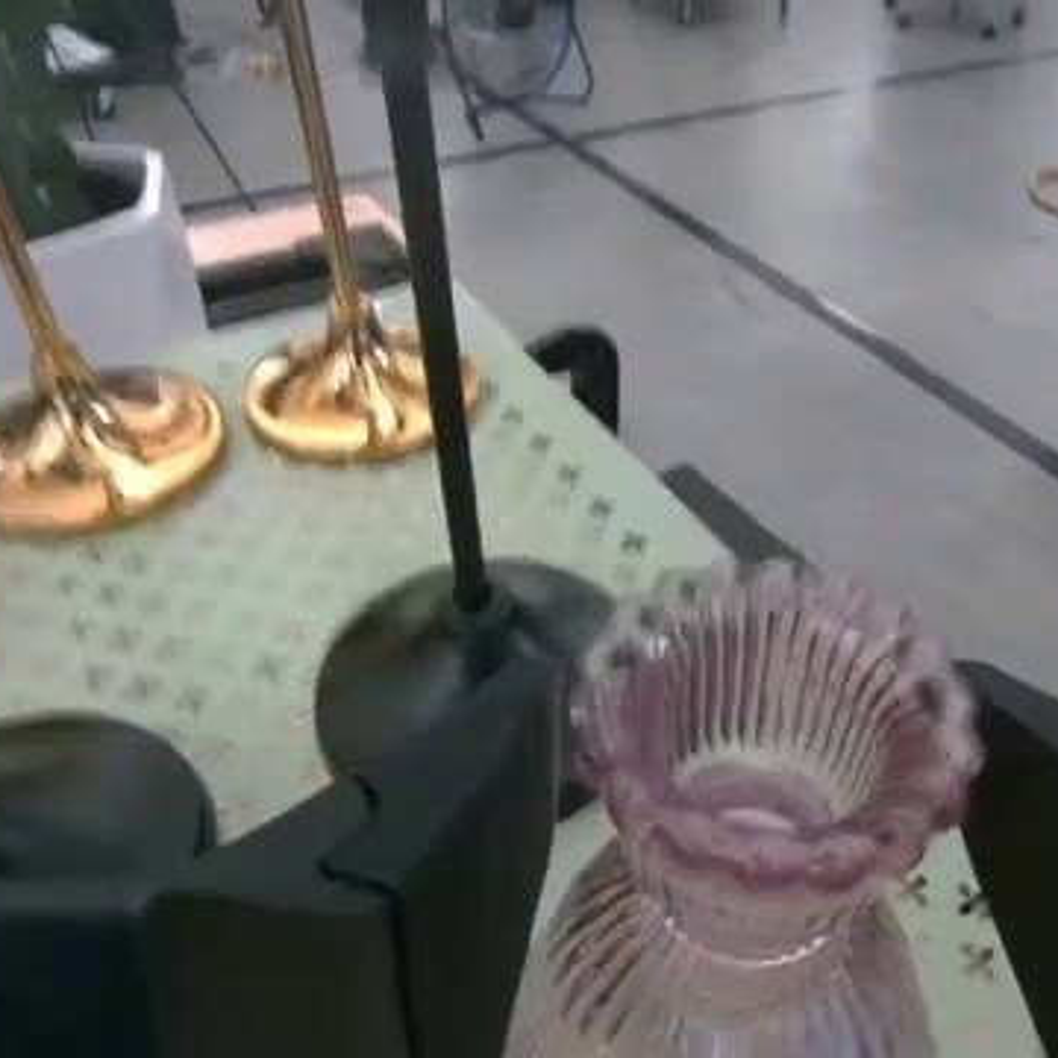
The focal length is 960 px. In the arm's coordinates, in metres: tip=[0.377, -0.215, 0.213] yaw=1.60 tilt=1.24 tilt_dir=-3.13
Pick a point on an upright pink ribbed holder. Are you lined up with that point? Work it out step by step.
Upright pink ribbed holder: pixel (759, 780)
Spot straight below the gripper: (762, 702)
Error right in the image ~ -0.001 m
Error up in the image ~ -0.012 m
Image right, in the arm's axes = (cos(yaw), sin(yaw)) = (cos(1.60), sin(1.60)) = (-0.029, 1.000)
Image up, in the arm's axes = (-sin(yaw), cos(yaw)) = (-1.000, -0.029)
Move = error right * image right + error up * image up = -0.001 * (-0.029, 1.000) + (-0.012) * (-1.000, -0.029) = (0.012, -0.001) m
Goal = tip + move = (0.377, -0.215) + (0.012, -0.001) = (0.389, -0.216) m
Length of the move = sqrt(0.012**2 + (-0.001)**2) = 0.012 m
Lined up (within 0.02 m)? 0.012 < 0.02, so yes
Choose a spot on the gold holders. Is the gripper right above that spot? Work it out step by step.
Gold holders: pixel (95, 442)
Spot straight below the gripper: (762, 702)
Error right in the image ~ -0.150 m
Error up in the image ~ 0.124 m
Image right, in the arm's axes = (cos(yaw), sin(yaw)) = (cos(1.60), sin(1.60)) = (-0.029, 1.000)
Image up, in the arm's axes = (-sin(yaw), cos(yaw)) = (-1.000, -0.029)
Move = error right * image right + error up * image up = -0.150 * (-0.029, 1.000) + 0.124 * (-1.000, -0.029) = (-0.120, -0.154) m
Goal = tip + move = (0.377, -0.215) + (-0.120, -0.154) = (0.257, -0.369) m
Length of the move = sqrt((-0.120)**2 + (-0.154)**2) = 0.195 m
Lined up (within 0.02 m)? 0.195 >= 0.02, so no
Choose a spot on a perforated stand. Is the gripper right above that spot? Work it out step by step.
Perforated stand: pixel (195, 636)
Spot straight below the gripper: (762, 702)
Error right in the image ~ -0.110 m
Error up in the image ~ 0.073 m
Image right, in the arm's axes = (cos(yaw), sin(yaw)) = (cos(1.60), sin(1.60)) = (-0.029, 1.000)
Image up, in the arm's axes = (-sin(yaw), cos(yaw)) = (-1.000, -0.029)
Move = error right * image right + error up * image up = -0.110 * (-0.029, 1.000) + 0.073 * (-1.000, -0.029) = (-0.070, -0.112) m
Goal = tip + move = (0.377, -0.215) + (-0.070, -0.112) = (0.307, -0.327) m
Length of the move = sqrt((-0.070)**2 + (-0.112)**2) = 0.132 m
Lined up (within 0.02 m)? 0.132 >= 0.02, so no
